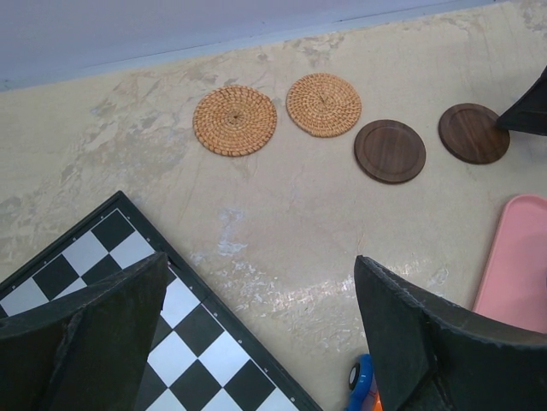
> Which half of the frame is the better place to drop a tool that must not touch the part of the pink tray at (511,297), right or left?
left
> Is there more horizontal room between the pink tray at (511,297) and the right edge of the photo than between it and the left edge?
no
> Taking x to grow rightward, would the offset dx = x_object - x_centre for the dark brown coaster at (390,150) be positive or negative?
positive
